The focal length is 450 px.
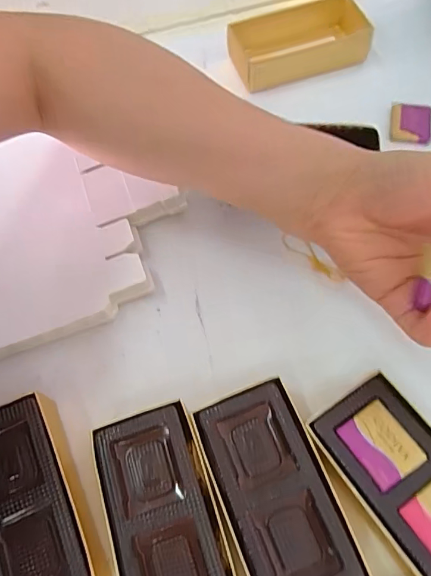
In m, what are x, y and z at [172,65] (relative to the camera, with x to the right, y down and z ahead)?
(-0.025, -0.129, 0.274)

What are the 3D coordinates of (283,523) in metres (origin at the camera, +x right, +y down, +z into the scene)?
(0.036, 0.124, 0.226)

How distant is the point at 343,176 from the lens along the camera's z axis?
23.6 cm

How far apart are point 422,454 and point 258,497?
0.299 ft

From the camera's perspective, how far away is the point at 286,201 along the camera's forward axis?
0.828 ft

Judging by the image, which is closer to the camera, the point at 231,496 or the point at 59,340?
the point at 231,496

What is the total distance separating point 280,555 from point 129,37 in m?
0.30

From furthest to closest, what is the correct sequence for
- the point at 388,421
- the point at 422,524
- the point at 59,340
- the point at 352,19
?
the point at 352,19
the point at 59,340
the point at 388,421
the point at 422,524

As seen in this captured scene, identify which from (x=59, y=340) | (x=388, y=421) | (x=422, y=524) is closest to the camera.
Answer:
(x=422, y=524)

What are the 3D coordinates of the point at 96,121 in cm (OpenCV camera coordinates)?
(-7.0, -9.7, 27.3)

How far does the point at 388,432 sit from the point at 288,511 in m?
0.07

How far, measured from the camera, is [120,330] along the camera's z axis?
311mm

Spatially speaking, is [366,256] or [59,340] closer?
[366,256]

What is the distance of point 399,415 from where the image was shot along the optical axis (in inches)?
9.63

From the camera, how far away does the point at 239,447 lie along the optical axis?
0.805 ft

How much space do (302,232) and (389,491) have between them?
14.6cm

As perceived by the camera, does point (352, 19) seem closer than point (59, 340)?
No

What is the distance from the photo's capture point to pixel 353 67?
426 mm

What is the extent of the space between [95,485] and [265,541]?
106mm

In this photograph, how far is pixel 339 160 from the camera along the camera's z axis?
23.8cm

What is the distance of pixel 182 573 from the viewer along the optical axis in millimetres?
217

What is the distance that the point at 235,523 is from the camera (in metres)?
0.23

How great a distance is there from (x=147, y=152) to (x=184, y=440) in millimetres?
173
